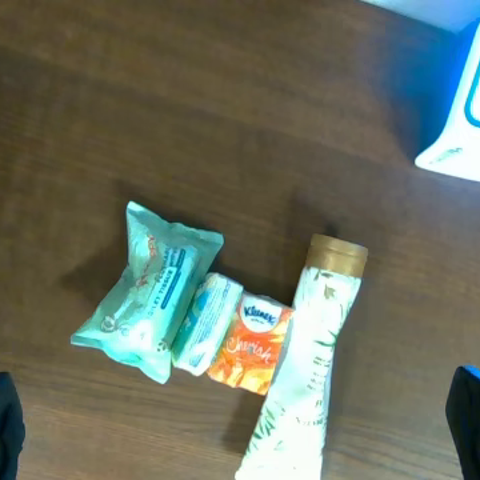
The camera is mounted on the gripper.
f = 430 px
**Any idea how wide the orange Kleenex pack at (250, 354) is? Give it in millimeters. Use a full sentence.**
The breadth of the orange Kleenex pack at (250, 354) is about 46mm.

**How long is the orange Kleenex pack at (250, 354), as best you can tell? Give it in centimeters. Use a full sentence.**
The true length of the orange Kleenex pack at (250, 354), not its pixel size, is 7.4cm.

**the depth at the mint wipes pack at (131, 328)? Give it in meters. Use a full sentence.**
Measured from the camera, the mint wipes pack at (131, 328) is 0.320m away.

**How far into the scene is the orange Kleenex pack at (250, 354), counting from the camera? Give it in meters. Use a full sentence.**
The orange Kleenex pack at (250, 354) lies at roughly 0.347m from the camera.

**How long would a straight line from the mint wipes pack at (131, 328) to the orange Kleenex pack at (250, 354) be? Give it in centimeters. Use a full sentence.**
A string stretched from the mint wipes pack at (131, 328) to the orange Kleenex pack at (250, 354) would measure 9.6cm.

